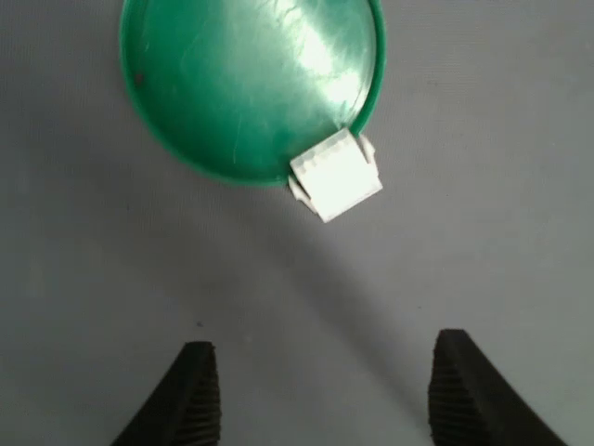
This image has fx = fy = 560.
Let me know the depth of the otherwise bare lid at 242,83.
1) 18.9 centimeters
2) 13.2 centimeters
1
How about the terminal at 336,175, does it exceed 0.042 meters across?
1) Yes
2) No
2
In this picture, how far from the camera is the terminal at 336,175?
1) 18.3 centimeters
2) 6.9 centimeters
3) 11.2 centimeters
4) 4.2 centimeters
1
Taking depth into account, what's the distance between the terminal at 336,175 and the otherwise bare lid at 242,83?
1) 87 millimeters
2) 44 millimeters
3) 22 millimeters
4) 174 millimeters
2
